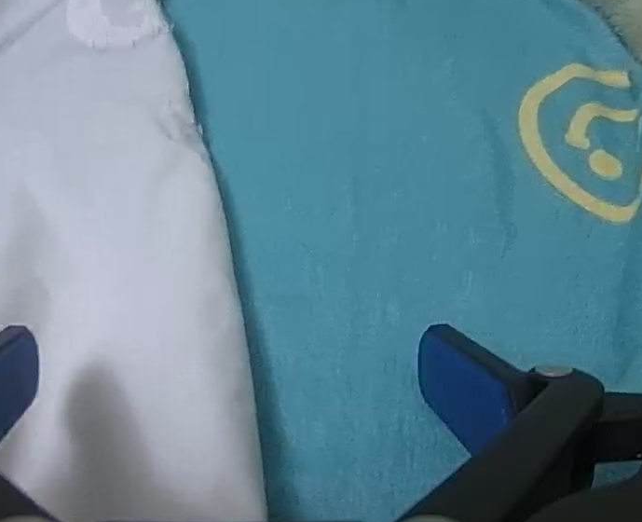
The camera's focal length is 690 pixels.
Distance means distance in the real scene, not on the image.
the spot at pixel (481, 368) ↔ the spot at pixel (341, 244) distance - 9.3cm.
the spot at pixel (110, 108) depth from viewpoint - 23.3cm.
farther from lens, the spot at pixel (341, 244) or the spot at pixel (481, 368) - The spot at pixel (341, 244).
the spot at pixel (329, 115) distance to camera - 23.7cm.
depth of the spot at pixel (93, 183) - 21.2cm.
